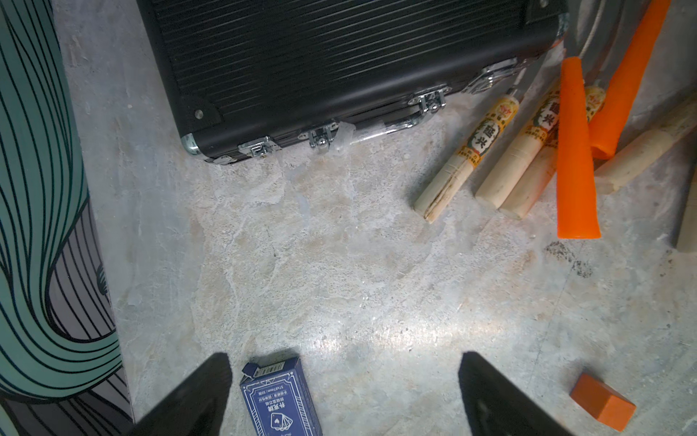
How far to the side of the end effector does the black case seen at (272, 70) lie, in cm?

left by 5 centimeters

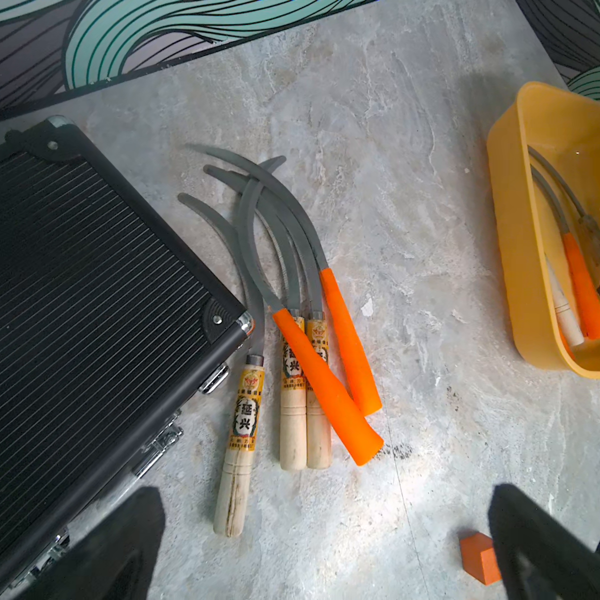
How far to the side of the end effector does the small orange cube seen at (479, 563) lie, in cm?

right by 15 centimeters

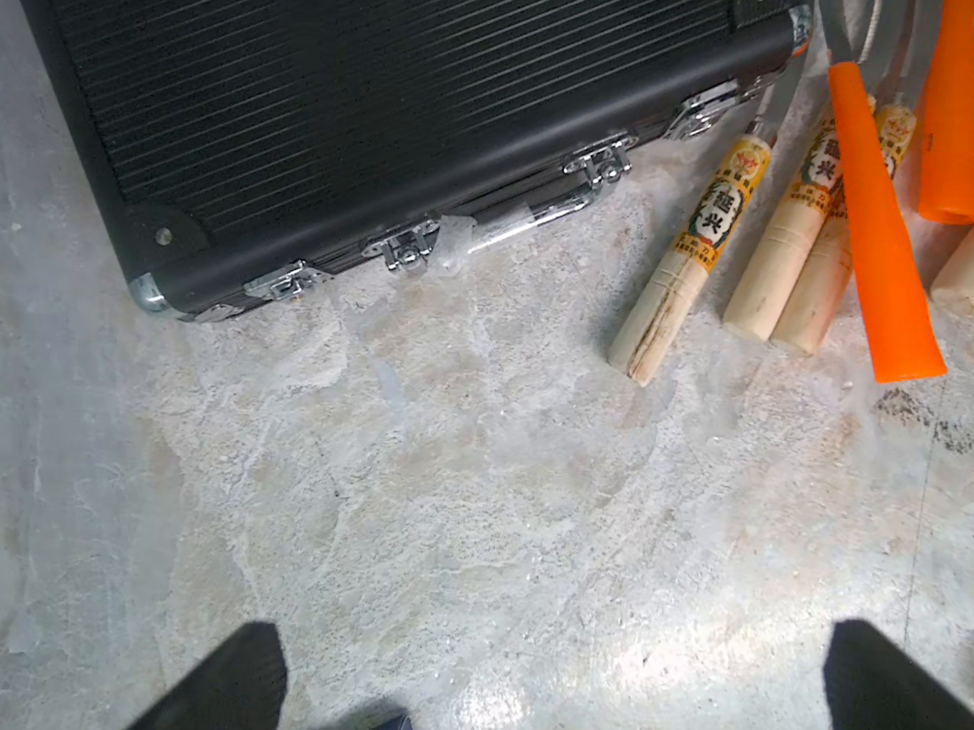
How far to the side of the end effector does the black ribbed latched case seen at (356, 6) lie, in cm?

left by 8 centimeters

